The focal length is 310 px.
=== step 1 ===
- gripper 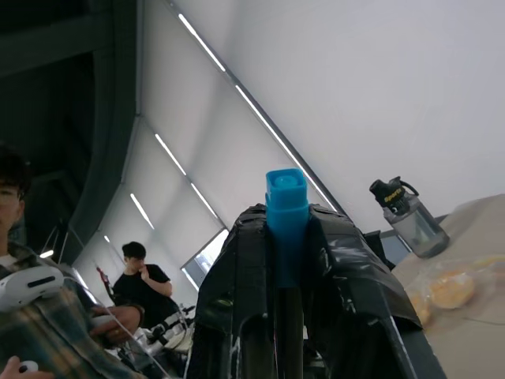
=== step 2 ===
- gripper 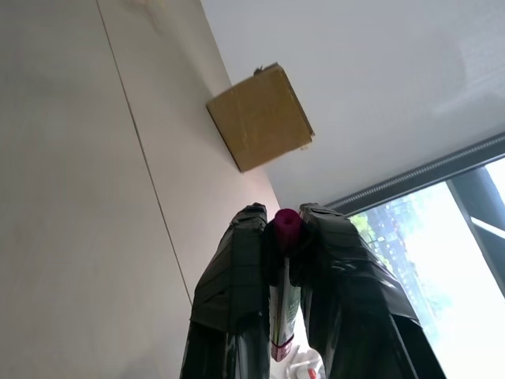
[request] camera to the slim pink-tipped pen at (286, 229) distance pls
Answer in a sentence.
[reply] The slim pink-tipped pen at (286, 229) has a depth from the camera of 0.077 metres.
